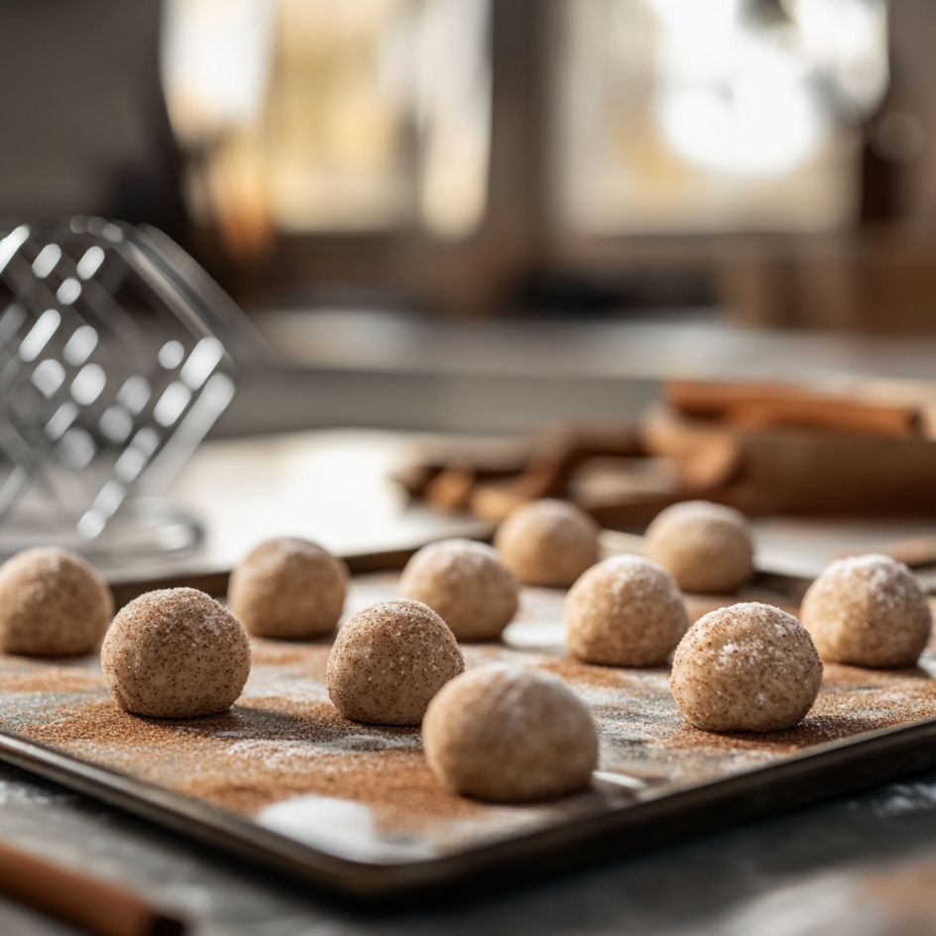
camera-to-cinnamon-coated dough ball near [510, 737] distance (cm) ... 45.1
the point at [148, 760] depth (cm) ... 48.5
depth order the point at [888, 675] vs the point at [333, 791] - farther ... point at [888, 675]
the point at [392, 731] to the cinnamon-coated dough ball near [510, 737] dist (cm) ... 7.0
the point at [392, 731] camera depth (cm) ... 51.5
